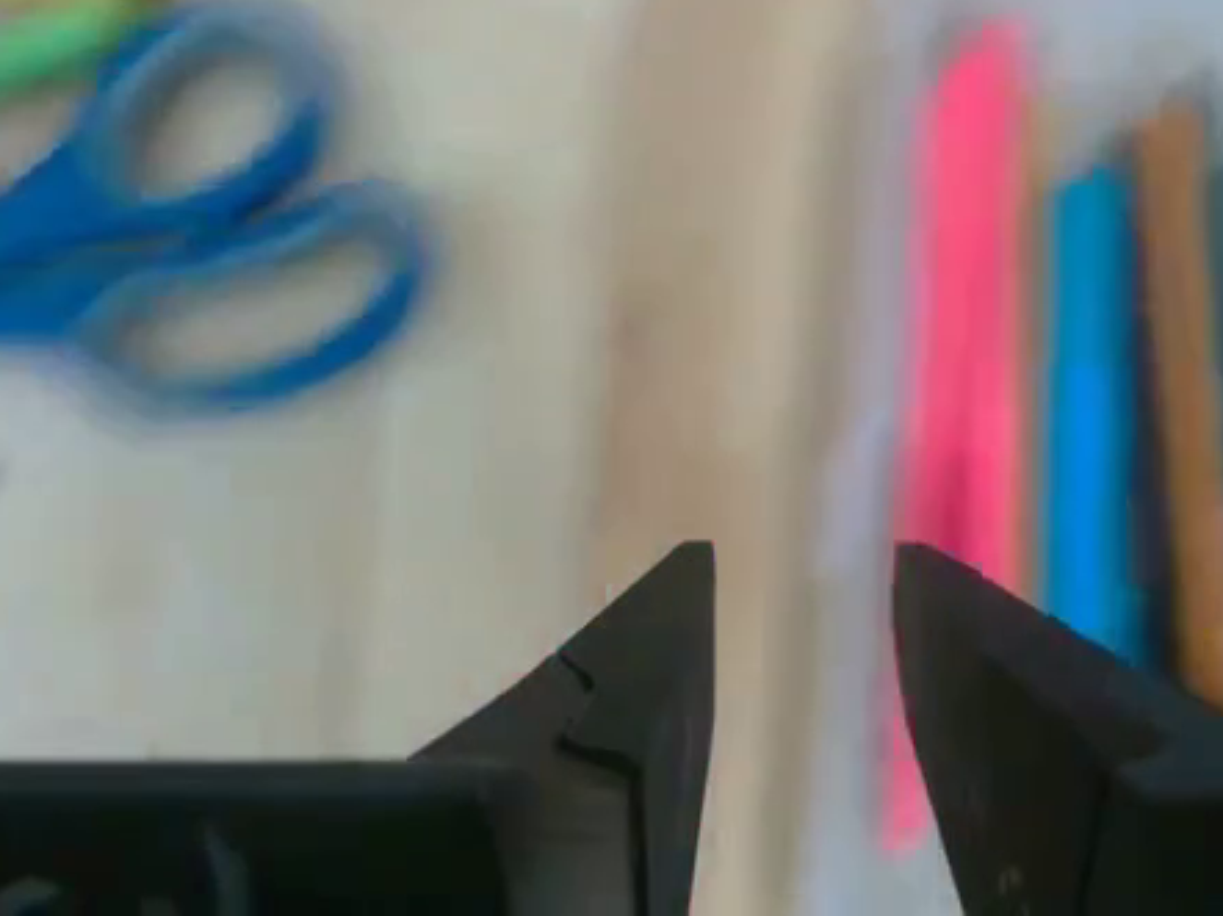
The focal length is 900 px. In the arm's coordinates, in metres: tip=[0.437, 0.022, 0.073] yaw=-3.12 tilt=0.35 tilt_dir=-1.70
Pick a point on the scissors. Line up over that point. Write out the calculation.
Scissors: at (12, 275)
Where the gripper would land: (747, 504)
Offset right in the image ≈ -0.145 m
Offset up in the image ≈ 0.046 m
Image right, in the arm's axes = (cos(yaw), sin(yaw)) = (cos(-3.12), sin(-3.12)) = (-1.000, -0.022)
Image up, in the arm's axes = (-sin(yaw), cos(yaw)) = (0.022, -1.000)
Move = offset right × image right + offset up × image up = -0.145 × (-1.000, -0.022) + 0.046 × (0.022, -1.000) = (0.146, -0.043) m
Target = tip + move = (0.437, 0.022) + (0.146, -0.043) = (0.583, -0.021) m
Length of the move = √(0.146² + (-0.043)²) = 0.152 m
Lined up to begin with (within 0.02 m)? 0.152 ≥ 0.02, so no
